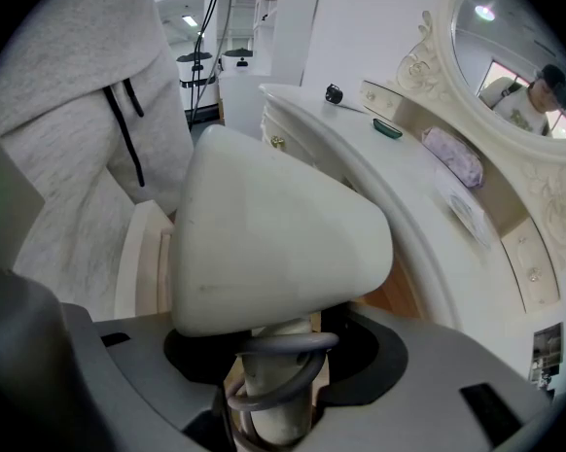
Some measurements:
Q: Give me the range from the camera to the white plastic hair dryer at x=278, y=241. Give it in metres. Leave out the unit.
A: 0.060
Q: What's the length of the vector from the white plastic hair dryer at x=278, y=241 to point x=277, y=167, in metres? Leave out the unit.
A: 0.034
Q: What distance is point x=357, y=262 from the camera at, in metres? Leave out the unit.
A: 0.079
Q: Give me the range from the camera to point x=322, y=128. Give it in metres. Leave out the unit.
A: 0.167
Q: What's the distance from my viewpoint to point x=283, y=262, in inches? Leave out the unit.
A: 2.4
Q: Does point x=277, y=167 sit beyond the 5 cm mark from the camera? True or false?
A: True.
